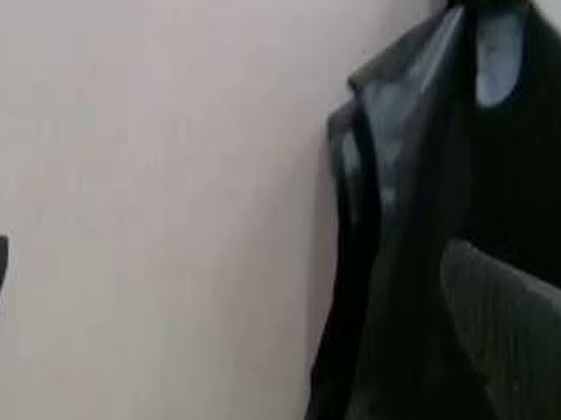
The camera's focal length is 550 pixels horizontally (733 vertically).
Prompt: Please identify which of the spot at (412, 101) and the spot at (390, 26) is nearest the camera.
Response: The spot at (412, 101)

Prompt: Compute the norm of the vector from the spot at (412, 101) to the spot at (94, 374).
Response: Around 32.8 cm

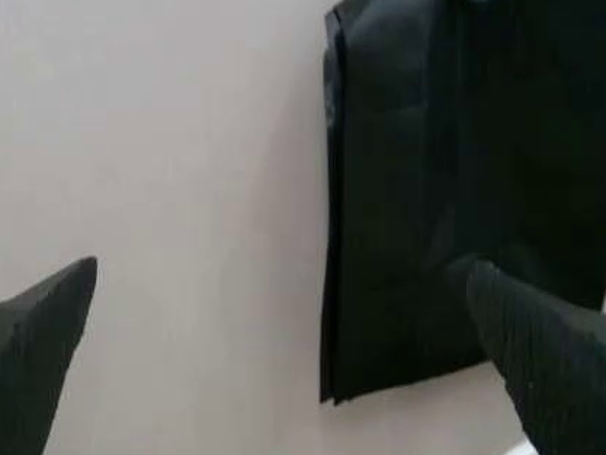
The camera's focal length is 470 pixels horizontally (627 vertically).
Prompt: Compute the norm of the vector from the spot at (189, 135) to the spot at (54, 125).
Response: Around 14.3 cm

